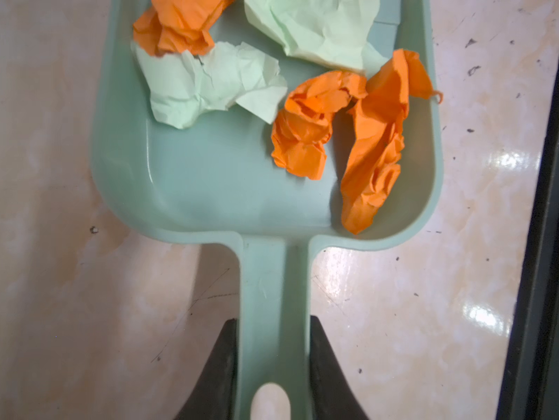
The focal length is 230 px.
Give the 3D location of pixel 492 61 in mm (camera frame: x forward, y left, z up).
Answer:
(135, -119, 78)

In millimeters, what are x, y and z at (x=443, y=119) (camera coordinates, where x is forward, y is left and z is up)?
(132, -90, 47)

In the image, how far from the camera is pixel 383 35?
0.12 metres

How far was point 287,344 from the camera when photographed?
0.256 feet

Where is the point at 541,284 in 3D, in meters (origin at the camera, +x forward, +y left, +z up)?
(0.145, -0.151, -0.040)

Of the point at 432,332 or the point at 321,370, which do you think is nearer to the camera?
the point at 321,370

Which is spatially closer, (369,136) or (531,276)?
(369,136)

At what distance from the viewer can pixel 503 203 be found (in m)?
0.14

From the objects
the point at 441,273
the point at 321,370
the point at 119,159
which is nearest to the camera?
the point at 321,370

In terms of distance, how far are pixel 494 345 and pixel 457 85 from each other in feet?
0.46

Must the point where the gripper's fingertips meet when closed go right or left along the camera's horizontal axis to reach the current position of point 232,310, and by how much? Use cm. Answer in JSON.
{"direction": "left", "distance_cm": 1.8}

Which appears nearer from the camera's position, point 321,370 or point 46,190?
point 321,370

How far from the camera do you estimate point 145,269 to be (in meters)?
0.11

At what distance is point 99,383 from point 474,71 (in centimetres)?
24.8

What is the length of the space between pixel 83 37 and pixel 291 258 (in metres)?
0.14

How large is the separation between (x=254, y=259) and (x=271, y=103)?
0.07 meters

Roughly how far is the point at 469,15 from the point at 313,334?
17.6cm

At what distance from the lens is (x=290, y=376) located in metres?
0.08

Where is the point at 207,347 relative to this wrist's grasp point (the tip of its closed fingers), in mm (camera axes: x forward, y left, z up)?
(23, 31, -17)

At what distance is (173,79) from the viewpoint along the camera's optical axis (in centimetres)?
10.1

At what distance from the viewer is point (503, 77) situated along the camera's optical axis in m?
0.14

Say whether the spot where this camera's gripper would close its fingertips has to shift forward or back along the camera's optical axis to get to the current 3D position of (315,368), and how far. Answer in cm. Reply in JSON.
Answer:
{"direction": "back", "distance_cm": 2.2}

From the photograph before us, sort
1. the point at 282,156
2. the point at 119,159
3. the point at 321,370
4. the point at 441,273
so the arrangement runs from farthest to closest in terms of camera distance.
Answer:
the point at 441,273 → the point at 282,156 → the point at 119,159 → the point at 321,370

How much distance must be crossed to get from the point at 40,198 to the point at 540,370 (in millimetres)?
281

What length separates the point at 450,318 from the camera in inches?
5.45

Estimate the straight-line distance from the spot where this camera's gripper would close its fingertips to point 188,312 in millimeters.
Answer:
45

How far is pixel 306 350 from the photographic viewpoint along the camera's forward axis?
77 mm
